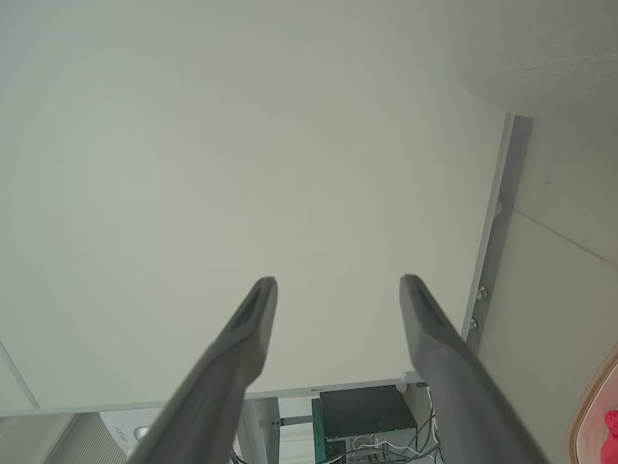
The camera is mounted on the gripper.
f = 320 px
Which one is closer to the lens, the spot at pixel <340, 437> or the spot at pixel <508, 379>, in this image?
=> Of the two, the spot at pixel <340, 437> and the spot at pixel <508, 379>, the one nearest the camera is the spot at pixel <508, 379>.
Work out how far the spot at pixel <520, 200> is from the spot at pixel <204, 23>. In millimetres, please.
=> The spot at pixel <204, 23> lies at a distance from the spot at pixel <520, 200> of about 743 mm.
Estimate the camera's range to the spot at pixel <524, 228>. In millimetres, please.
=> The spot at pixel <524, 228> appears at a camera distance of 695 mm.
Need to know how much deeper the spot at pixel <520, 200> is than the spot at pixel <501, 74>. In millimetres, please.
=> The depth of the spot at pixel <520, 200> exceeds that of the spot at pixel <501, 74> by 448 mm.
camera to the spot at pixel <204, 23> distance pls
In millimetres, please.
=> The z-distance from the camera to the spot at pixel <204, 23> is 576 mm.
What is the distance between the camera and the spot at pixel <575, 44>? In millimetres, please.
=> The scene depth at the spot at pixel <575, 44> is 173 mm.
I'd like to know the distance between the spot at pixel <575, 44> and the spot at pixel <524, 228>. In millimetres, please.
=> The real-world distance between the spot at pixel <575, 44> and the spot at pixel <524, 228> is approximately 637 mm.
